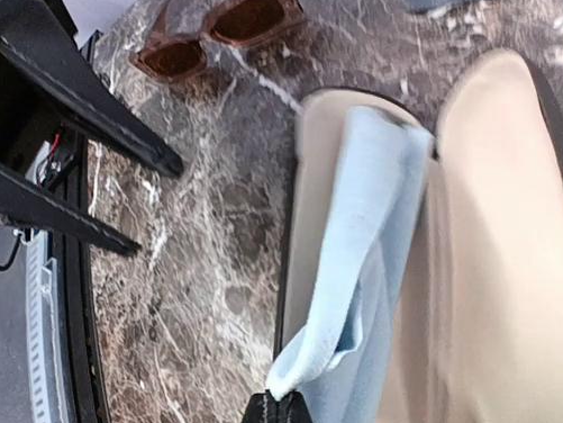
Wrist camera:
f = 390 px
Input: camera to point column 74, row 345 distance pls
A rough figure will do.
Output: 0.26 metres
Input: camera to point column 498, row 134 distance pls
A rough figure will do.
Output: 0.13 metres
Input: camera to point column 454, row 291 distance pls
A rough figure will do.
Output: 0.12 metres
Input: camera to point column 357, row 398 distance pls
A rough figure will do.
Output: 0.10 metres
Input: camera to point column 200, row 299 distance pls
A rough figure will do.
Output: 0.21 metres
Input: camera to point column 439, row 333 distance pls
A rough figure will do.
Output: 0.12 metres
